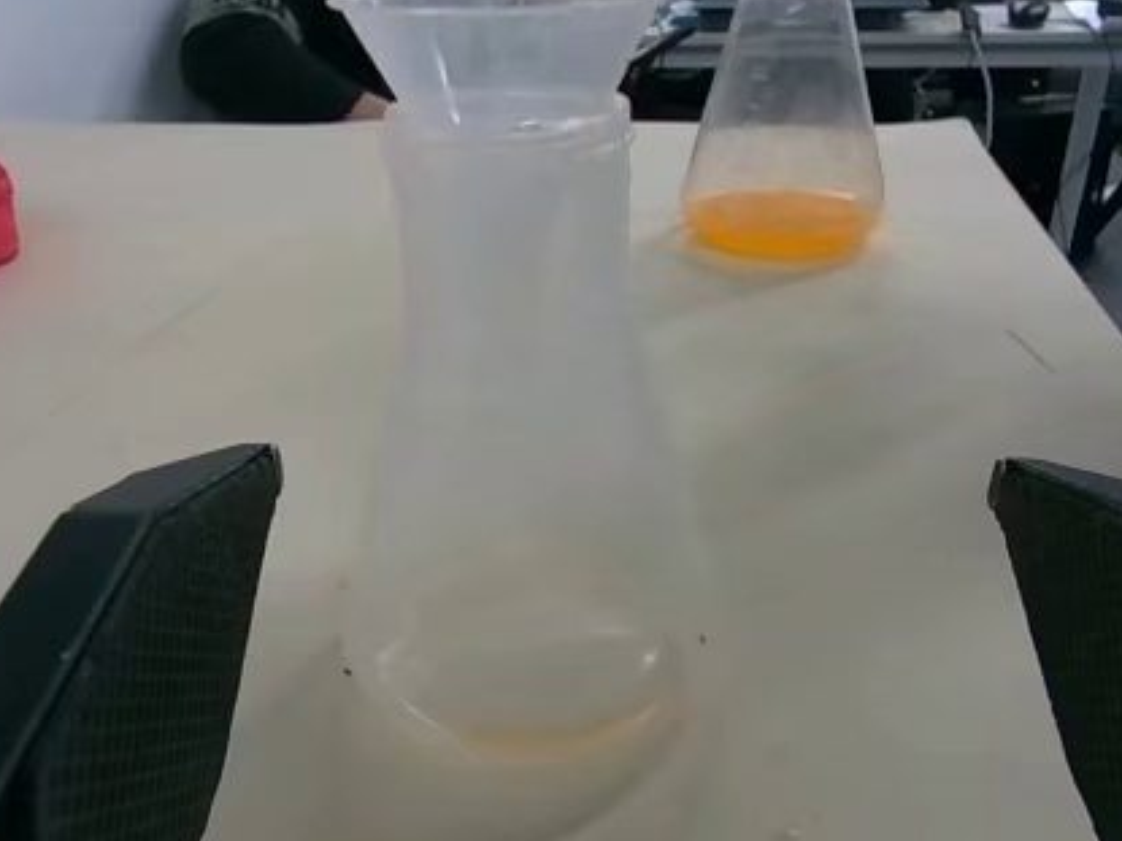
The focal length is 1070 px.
From one end to the other, the orange liquid @ x=779, y=225 is roughly 9cm.
The orange liquid @ x=779, y=225 sits 50cm from the camera.
